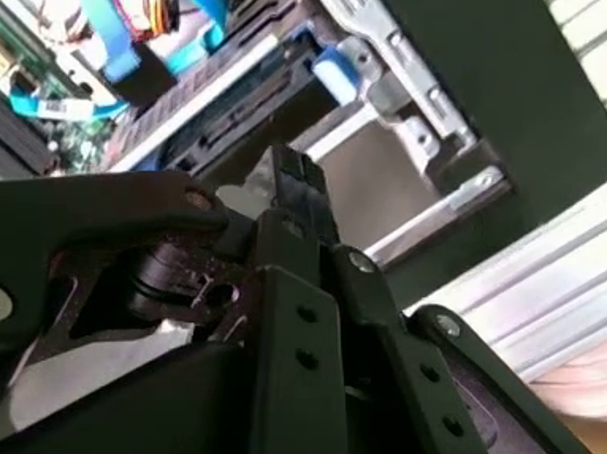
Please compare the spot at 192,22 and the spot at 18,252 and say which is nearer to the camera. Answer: the spot at 18,252
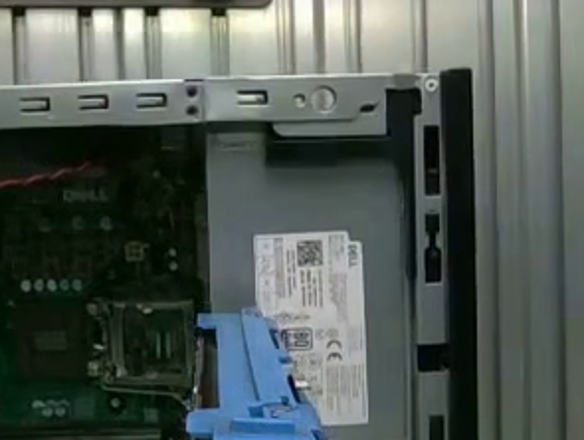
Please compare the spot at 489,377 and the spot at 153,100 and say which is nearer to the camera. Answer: the spot at 153,100
